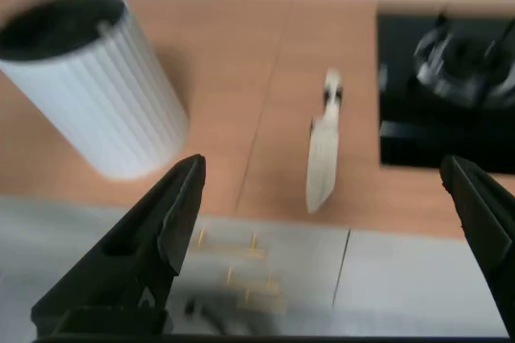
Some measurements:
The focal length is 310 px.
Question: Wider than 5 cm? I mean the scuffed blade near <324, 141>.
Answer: no

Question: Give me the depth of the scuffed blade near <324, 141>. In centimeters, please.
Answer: It's roughly 44.3 cm from the lens.

